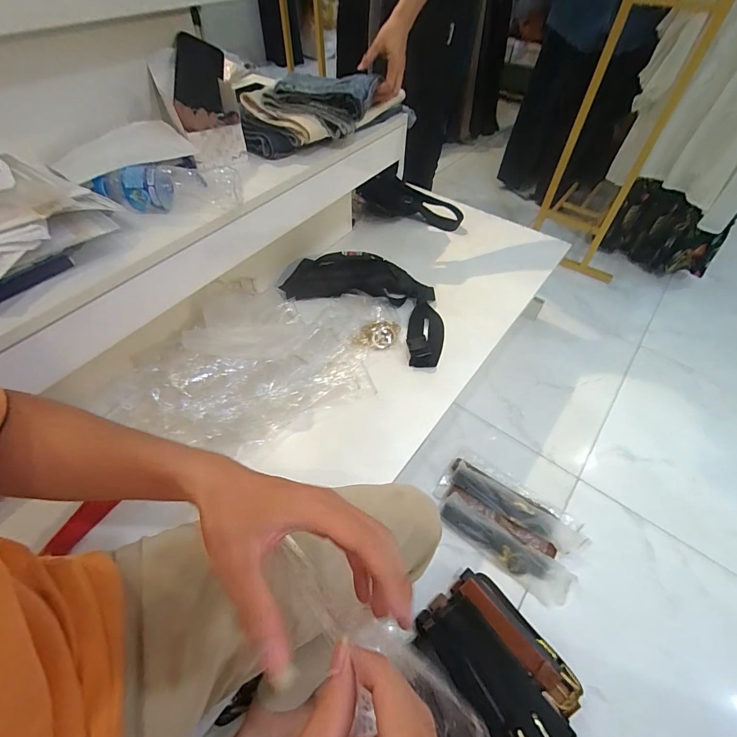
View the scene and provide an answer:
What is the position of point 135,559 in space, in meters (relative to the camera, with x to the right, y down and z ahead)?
(-0.269, 0.221, 0.434)

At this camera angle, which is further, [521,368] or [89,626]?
[521,368]

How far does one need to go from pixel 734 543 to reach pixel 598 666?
466 millimetres

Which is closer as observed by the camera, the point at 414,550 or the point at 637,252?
the point at 414,550

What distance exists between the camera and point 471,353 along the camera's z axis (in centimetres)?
82.9

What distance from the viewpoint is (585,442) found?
104.6cm

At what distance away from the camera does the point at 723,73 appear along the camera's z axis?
106.3 cm

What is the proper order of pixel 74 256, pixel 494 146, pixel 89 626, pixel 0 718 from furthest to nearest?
pixel 494 146 > pixel 74 256 > pixel 89 626 > pixel 0 718

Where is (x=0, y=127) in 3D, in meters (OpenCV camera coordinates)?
(-0.550, -0.361, 0.562)

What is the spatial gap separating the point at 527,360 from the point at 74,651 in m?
1.212

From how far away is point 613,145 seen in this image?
5.158 ft

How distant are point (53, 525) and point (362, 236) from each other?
942 mm

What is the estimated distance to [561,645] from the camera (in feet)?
2.462

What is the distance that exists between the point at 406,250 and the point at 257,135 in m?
0.482

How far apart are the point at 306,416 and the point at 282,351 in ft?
0.526

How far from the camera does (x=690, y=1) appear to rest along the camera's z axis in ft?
3.506

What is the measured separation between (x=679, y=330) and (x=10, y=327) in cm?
175.8

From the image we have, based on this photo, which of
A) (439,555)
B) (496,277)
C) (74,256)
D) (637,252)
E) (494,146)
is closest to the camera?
(74,256)

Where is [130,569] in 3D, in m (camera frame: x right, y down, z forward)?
(-0.266, 0.225, 0.420)

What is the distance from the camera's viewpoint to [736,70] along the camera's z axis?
1.050 meters

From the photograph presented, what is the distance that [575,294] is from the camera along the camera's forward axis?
1.400 meters

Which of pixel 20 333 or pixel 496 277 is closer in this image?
pixel 20 333

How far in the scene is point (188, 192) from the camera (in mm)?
605
